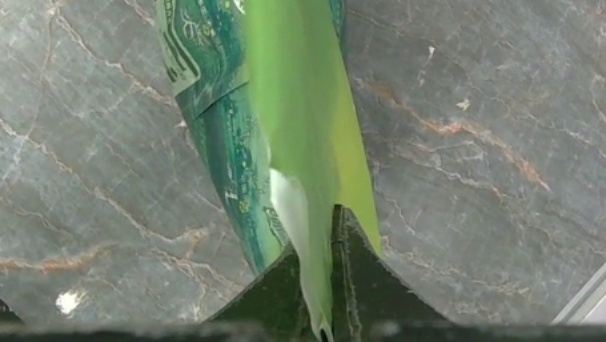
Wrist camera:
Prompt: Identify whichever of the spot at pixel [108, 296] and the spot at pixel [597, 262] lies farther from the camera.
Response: the spot at pixel [597, 262]

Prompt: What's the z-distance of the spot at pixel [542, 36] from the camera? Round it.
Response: 44 cm

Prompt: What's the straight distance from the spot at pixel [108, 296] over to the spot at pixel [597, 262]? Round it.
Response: 38 cm

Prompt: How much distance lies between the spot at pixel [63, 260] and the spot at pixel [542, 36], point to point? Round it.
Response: 38 cm

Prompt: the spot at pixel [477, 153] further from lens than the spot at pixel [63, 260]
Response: yes

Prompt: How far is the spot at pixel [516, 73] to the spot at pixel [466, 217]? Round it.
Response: 12 cm

